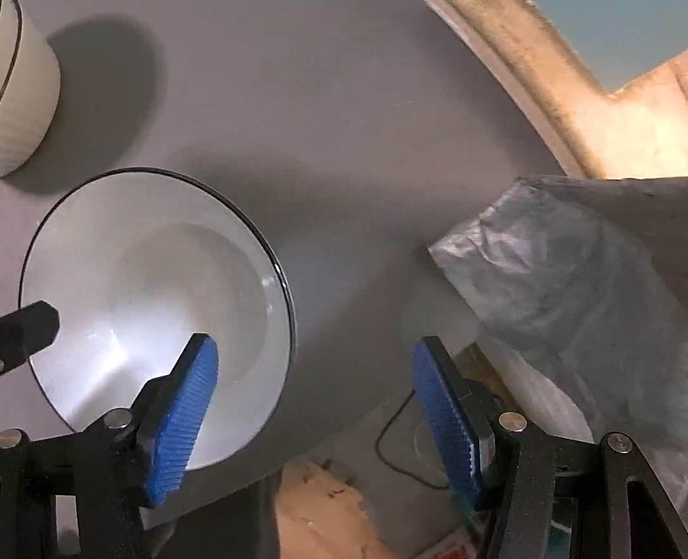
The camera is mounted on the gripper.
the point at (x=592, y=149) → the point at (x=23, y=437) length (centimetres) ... 21
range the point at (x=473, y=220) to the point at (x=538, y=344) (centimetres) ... 8
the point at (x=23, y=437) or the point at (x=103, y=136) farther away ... point at (x=103, y=136)
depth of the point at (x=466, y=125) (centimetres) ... 17
